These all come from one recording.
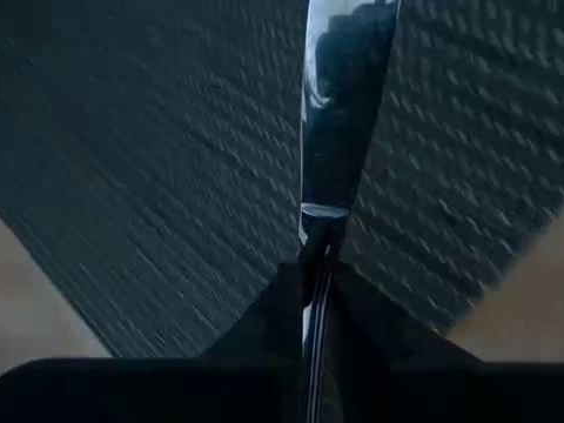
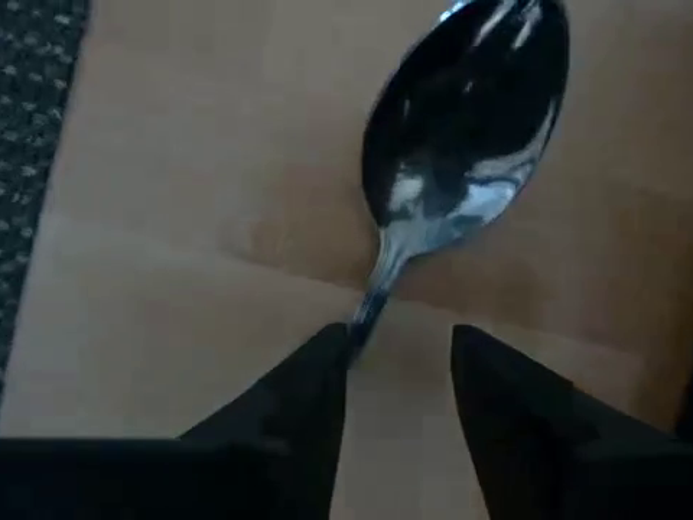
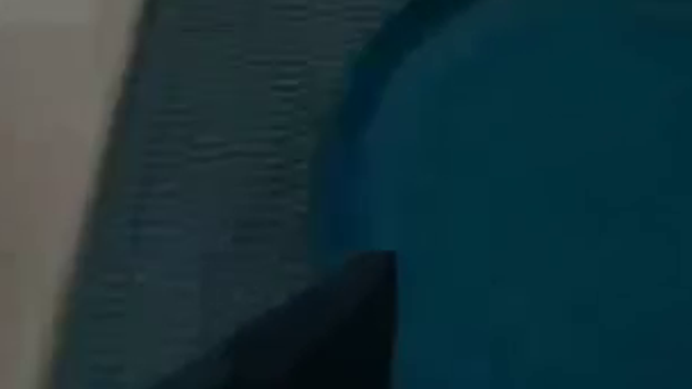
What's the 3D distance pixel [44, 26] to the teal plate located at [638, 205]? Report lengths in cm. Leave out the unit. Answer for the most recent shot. 23.6
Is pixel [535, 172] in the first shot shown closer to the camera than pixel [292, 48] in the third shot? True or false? true
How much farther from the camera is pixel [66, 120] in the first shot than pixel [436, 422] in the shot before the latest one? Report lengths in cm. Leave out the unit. 12.1
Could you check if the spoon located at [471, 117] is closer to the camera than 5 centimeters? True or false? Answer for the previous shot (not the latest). false
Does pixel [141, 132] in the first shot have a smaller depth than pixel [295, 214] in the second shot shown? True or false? false
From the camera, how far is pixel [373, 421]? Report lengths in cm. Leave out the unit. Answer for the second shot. 12.2
